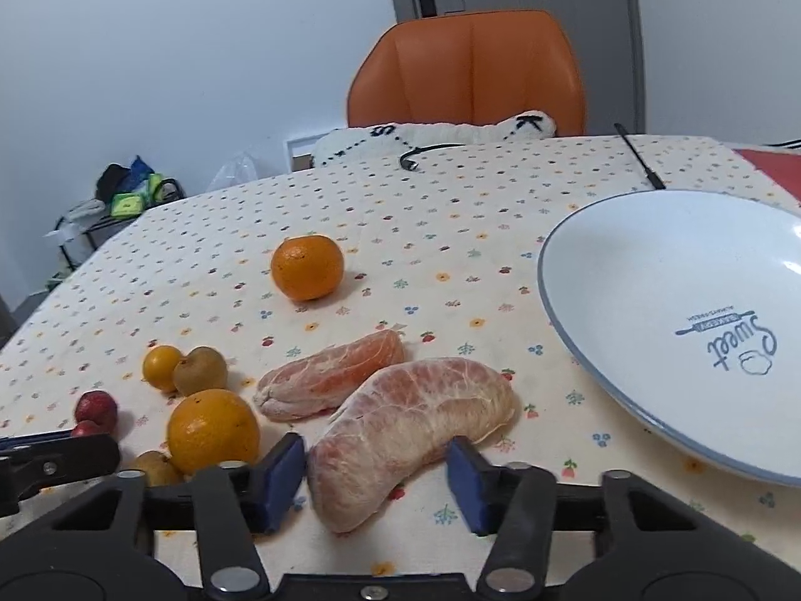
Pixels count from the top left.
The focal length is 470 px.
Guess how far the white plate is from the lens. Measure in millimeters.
189 mm
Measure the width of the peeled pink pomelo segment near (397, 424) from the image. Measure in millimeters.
38 mm
